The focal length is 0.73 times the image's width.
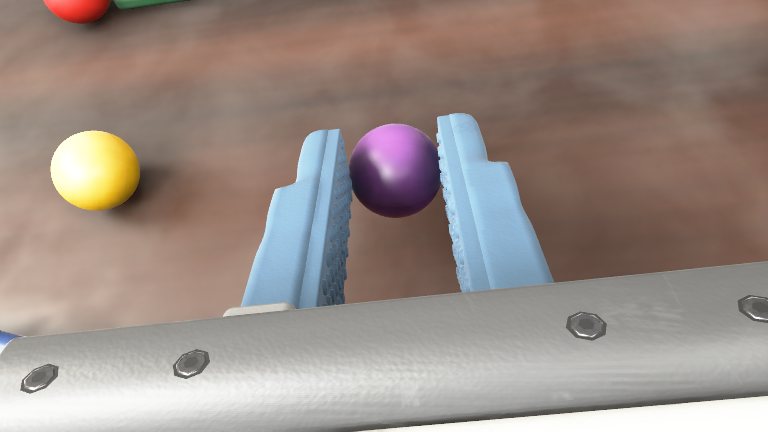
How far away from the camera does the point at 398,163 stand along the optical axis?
6.11 inches

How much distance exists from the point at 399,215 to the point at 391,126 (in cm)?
2.6

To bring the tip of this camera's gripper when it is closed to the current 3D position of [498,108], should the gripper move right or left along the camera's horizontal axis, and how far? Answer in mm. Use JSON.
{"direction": "right", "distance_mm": 39}

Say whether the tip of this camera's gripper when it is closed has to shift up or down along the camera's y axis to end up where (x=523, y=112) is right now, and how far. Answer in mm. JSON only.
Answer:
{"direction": "up", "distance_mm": 19}

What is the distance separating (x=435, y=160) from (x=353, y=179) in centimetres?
2.4

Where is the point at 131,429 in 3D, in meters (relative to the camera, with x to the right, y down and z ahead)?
(-0.030, 0.025, 0.066)

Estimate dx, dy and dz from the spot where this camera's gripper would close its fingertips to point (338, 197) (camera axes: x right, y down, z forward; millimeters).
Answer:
(-13, 14, -28)

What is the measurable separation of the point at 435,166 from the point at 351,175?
24mm

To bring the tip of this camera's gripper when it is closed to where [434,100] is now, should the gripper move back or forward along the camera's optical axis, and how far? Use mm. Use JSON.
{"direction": "forward", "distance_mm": 50}

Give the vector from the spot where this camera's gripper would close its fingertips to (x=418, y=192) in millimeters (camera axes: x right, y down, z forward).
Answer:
(7, 12, -4)

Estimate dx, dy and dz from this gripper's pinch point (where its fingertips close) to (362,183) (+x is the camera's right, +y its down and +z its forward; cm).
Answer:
(-0.9, 0.9, -0.3)

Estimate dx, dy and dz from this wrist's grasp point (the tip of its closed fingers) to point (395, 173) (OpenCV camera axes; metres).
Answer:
(0.001, 0.006, -0.008)

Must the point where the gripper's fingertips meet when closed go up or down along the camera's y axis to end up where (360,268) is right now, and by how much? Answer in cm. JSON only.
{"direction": "down", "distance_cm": 3.5}

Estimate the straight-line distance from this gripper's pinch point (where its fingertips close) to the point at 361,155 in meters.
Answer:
0.009

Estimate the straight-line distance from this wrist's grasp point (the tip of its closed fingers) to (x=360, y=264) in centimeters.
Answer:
4.1

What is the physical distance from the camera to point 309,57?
0.232 meters

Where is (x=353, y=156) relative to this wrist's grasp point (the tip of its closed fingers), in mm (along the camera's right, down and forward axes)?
(-11, 1, 1)

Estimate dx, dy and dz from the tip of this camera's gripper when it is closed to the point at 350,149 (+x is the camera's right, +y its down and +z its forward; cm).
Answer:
(-1.5, -0.6, 4.4)

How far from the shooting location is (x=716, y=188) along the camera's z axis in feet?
0.595

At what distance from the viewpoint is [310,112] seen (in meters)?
0.217
